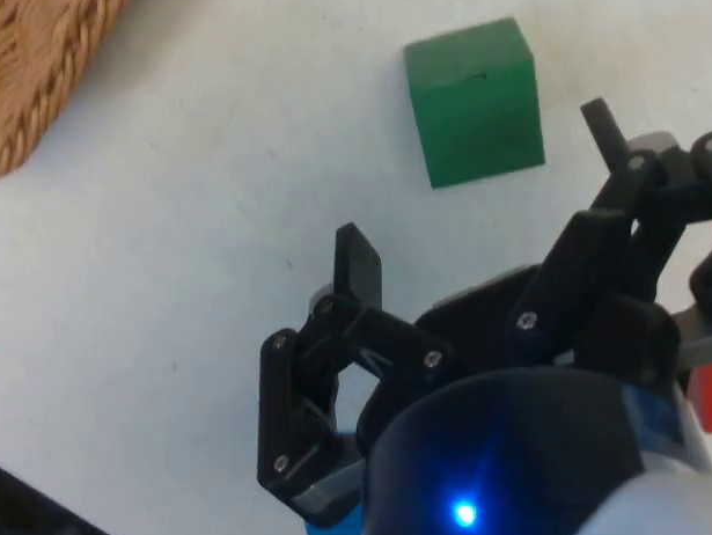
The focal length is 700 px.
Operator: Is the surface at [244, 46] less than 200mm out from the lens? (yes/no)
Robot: no
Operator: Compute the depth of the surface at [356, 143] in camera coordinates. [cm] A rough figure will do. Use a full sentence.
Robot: The camera is separated from the surface at [356, 143] by 35cm.
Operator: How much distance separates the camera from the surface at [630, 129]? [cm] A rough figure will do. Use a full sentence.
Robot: The range from the camera to the surface at [630, 129] is 35cm.
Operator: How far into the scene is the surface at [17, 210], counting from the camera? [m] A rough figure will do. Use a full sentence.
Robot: From the lens, the surface at [17, 210] is about 0.38m away.
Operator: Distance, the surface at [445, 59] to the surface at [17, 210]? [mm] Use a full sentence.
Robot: Going straight from the surface at [445, 59] to the surface at [17, 210] covers 239mm.
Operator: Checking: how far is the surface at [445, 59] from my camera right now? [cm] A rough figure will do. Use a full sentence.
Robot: From the viewpoint of this photo, the surface at [445, 59] is 30cm away.
